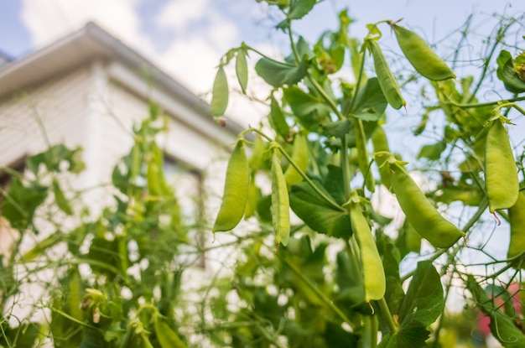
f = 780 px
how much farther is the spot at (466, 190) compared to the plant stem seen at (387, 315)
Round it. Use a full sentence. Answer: With the plant stem seen at (387, 315) set to zero depth, the spot at (466, 190) sits at 14 cm.
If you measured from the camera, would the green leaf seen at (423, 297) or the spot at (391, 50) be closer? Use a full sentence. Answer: The green leaf seen at (423, 297) and the spot at (391, 50) differ in depth, and the closer of them is the green leaf seen at (423, 297).
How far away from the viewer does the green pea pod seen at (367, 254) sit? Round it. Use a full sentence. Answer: The green pea pod seen at (367, 254) sits 51 cm from the camera.
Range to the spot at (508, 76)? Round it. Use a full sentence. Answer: The distance between the camera and the spot at (508, 76) comes out to 56 cm.
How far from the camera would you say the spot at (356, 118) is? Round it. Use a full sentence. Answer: The spot at (356, 118) has a depth from the camera of 60 cm.
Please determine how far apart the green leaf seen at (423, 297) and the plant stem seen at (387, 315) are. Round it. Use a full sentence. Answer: The distance of the green leaf seen at (423, 297) from the plant stem seen at (387, 315) is about 3 cm.
